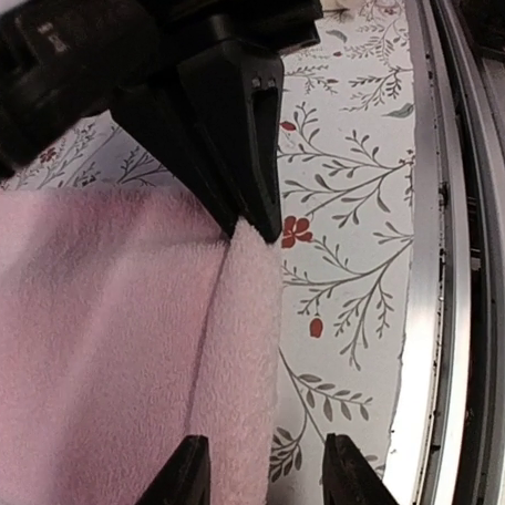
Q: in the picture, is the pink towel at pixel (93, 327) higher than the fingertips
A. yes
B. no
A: A
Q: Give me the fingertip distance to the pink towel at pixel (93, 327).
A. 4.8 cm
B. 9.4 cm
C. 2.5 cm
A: B
